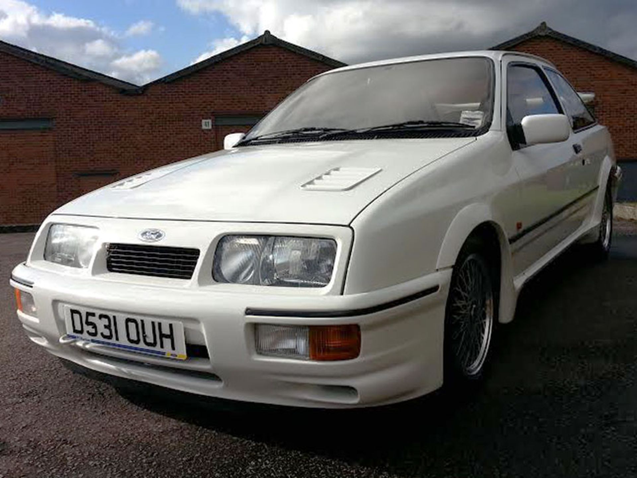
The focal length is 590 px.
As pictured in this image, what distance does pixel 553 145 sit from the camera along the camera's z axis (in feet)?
11.3

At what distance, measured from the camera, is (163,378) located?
2.07 m

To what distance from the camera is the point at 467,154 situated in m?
2.46

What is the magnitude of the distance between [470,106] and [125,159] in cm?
1323

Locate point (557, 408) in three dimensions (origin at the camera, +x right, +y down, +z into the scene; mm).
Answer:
(967, 685, 2402)

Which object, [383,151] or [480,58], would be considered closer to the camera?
[383,151]

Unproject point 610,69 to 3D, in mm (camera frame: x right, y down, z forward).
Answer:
(7556, -4386, 15375)

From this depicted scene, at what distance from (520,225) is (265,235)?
56.9 inches

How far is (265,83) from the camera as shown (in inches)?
590

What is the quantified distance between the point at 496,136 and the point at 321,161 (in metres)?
0.86

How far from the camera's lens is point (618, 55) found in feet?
50.1

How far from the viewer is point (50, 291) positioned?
7.27 feet

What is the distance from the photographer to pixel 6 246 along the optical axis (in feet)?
31.7

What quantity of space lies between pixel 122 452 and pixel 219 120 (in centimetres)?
1356

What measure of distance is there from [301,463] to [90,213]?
50.5 inches

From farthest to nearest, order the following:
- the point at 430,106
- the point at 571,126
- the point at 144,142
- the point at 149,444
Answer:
the point at 144,142, the point at 571,126, the point at 430,106, the point at 149,444

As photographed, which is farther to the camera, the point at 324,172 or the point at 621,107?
the point at 621,107

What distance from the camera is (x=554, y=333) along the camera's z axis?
3367 mm

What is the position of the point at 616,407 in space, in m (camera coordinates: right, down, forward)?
(1.21, 0.68, 2.40)

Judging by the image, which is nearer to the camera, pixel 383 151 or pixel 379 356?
pixel 379 356

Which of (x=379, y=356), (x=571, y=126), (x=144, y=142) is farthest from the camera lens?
(x=144, y=142)

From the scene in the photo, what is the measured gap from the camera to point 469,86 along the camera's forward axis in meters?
3.05

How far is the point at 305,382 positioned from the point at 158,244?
0.70 metres
